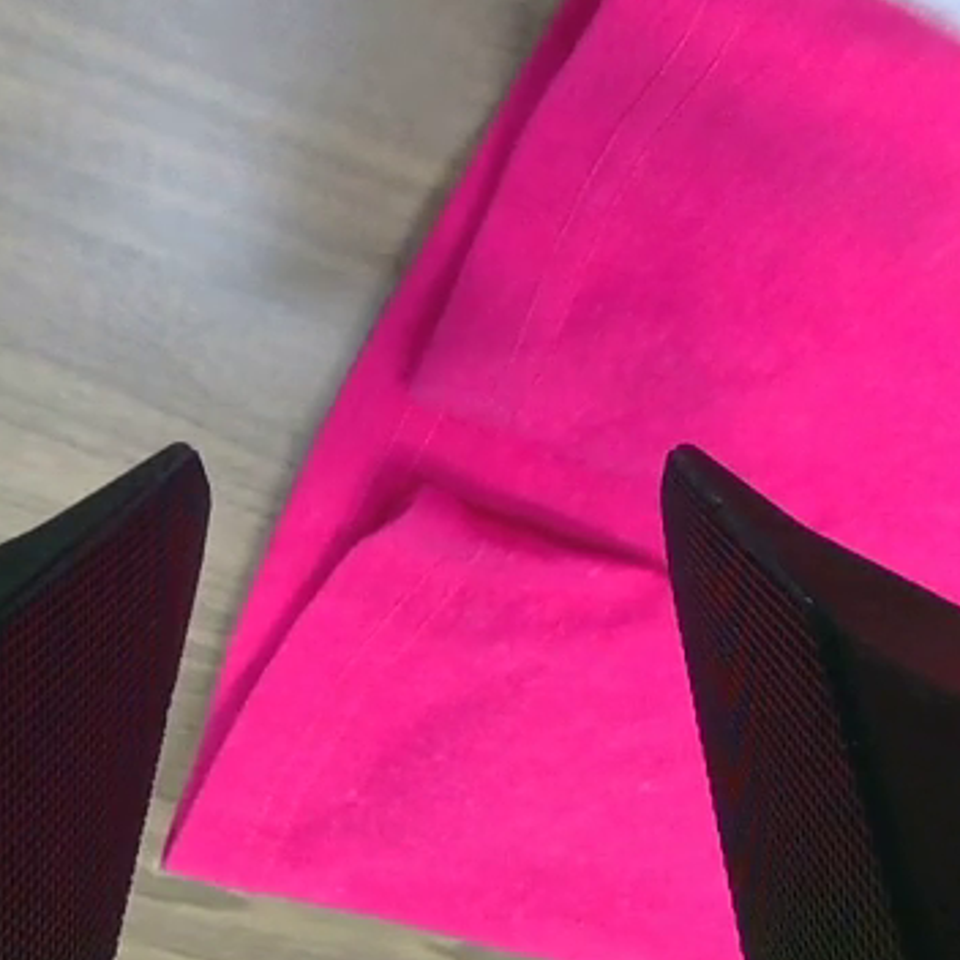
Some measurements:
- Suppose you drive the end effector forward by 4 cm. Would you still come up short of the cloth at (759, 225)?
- yep
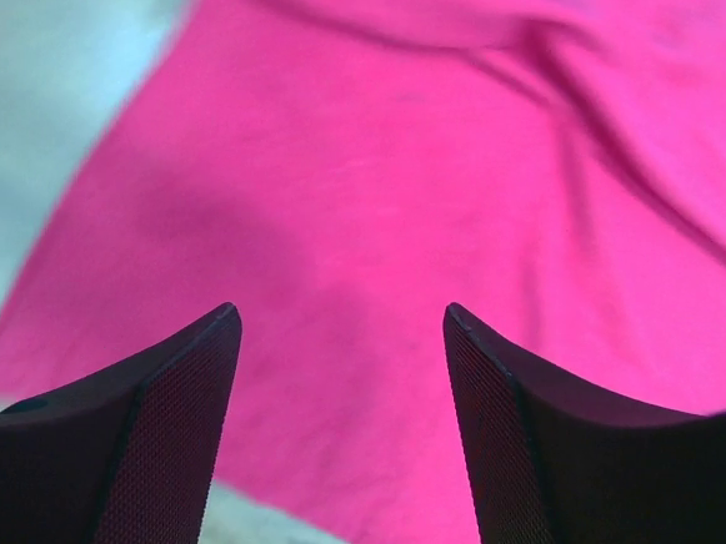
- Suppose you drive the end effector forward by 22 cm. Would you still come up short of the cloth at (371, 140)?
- nope
